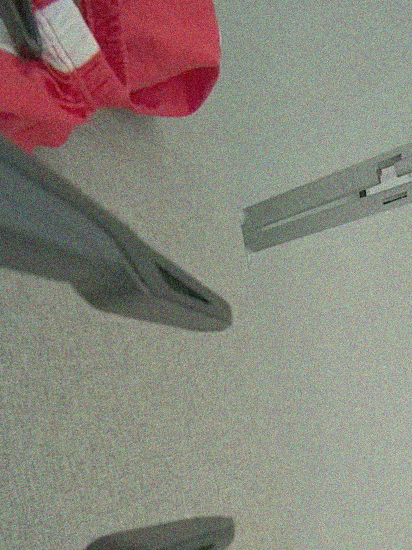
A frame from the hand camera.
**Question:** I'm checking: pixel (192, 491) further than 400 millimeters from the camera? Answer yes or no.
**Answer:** no

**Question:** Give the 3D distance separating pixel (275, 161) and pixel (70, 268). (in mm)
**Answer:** It's about 783 millimeters.

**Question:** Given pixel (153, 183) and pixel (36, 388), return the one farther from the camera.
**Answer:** That's pixel (153, 183).

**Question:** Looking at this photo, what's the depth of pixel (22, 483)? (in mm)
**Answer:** Roughly 218 millimeters.

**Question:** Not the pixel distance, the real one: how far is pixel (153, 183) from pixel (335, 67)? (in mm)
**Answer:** It comes to 540 millimeters.

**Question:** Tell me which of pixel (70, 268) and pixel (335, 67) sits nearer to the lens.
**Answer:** It's pixel (70, 268).

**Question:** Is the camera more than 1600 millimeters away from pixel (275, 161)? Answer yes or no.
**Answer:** no

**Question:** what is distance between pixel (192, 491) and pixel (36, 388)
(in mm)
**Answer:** That's roughly 140 millimeters.

